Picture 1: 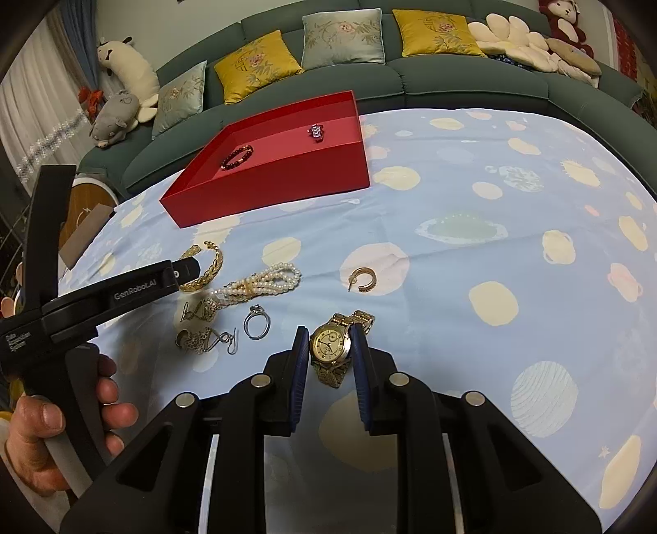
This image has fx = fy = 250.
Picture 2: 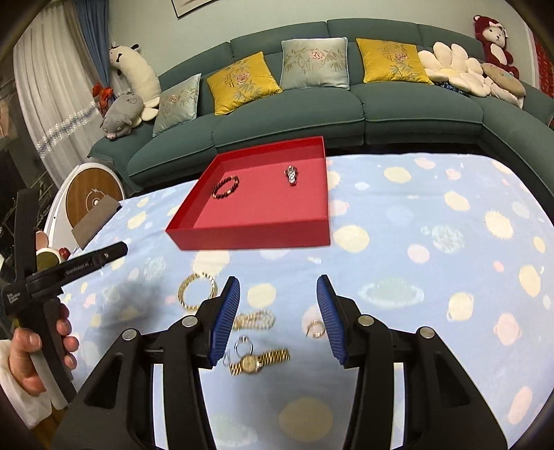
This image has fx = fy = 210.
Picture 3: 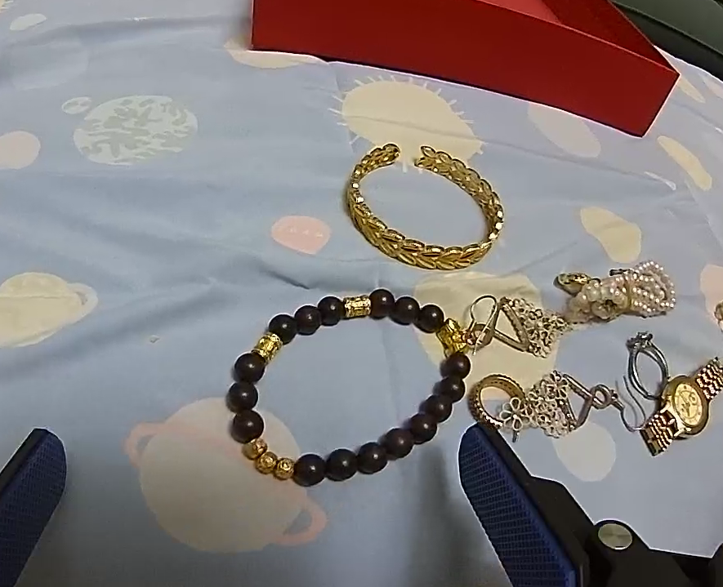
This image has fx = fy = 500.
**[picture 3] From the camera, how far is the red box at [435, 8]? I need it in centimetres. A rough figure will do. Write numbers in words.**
Twenty-one centimetres

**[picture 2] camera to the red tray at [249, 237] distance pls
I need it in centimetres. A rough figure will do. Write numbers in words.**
Twenty-seven centimetres

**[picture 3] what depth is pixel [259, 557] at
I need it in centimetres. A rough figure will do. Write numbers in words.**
Eleven centimetres

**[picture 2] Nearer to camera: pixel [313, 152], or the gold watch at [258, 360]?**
The gold watch at [258, 360]

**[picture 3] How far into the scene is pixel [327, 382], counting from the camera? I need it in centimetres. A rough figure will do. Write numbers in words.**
Fourteen centimetres

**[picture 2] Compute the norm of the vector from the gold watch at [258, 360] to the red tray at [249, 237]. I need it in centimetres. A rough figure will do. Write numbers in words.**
Fifteen centimetres

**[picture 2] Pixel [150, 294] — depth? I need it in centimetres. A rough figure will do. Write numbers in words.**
Twenty-eight centimetres

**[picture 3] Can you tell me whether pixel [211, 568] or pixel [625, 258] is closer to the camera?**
Pixel [211, 568]

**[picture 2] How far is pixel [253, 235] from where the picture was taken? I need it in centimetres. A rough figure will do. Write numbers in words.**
Twenty-seven centimetres

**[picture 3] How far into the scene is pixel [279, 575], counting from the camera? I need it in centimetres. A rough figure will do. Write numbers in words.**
Ten centimetres

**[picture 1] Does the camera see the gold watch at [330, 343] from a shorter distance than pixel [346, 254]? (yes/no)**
Yes

